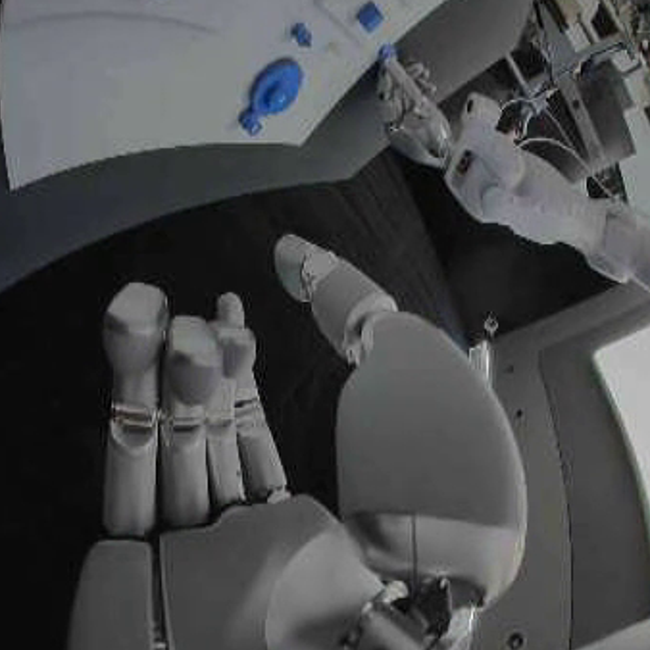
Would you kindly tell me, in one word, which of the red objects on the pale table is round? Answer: Blue
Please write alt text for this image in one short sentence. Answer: Two robotic hands near a pale table with small blue items on it.
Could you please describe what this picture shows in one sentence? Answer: A grey robotic hand fills the foreground, with a second robotic hand and arm reaching toward a pale table that holds several blue objects.
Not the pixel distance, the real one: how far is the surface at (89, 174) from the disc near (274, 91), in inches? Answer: Roughly 7.2 inches in a straight line.
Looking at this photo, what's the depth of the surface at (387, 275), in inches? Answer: I'd say 67.2 inches.
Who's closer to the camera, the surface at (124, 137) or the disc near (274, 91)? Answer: Should be the surface at (124, 137).
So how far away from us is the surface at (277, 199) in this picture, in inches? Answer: Roughly 42.0 inches from the viewpoint.
